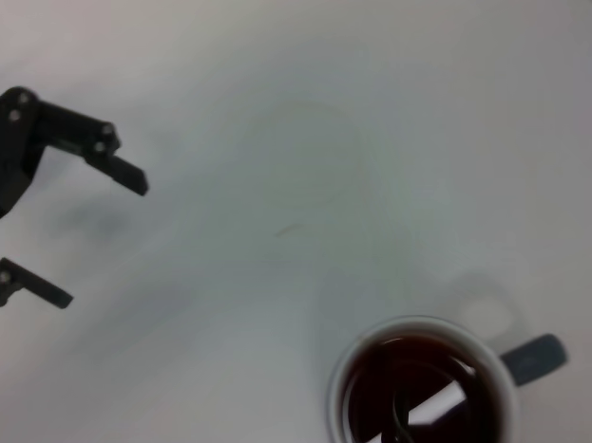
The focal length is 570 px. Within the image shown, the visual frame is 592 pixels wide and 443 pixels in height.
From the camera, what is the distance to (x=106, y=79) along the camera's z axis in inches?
19.82

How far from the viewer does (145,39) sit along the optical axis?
512 millimetres

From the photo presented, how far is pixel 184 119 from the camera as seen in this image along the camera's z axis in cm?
47.8

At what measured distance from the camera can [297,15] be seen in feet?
1.635

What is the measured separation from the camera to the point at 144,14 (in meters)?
0.521

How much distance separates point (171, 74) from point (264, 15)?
95 millimetres

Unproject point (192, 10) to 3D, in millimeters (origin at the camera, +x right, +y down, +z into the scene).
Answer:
(-92, -187, 515)

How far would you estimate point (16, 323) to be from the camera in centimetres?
44.1

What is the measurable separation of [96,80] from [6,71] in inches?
3.51

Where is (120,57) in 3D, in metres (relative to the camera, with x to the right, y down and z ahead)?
(-0.154, -0.144, 0.509)

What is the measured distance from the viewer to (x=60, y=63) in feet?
1.694

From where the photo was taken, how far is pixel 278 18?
50.0 cm

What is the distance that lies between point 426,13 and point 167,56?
22.2cm

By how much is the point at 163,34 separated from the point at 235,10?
66 mm

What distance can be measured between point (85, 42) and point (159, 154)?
139 millimetres

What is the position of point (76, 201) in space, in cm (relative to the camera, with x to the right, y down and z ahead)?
(-17.7, -1.6, 46.8)

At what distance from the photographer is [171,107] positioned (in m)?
0.484
